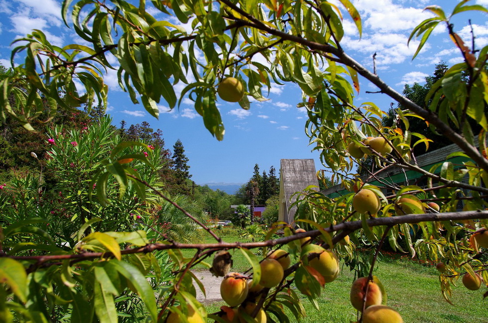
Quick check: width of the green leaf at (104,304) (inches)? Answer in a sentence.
The real-world width of the green leaf at (104,304) is close to 1.2 inches.
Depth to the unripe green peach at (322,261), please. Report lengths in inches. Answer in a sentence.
In this image, the depth of the unripe green peach at (322,261) is roughly 23.4 inches.
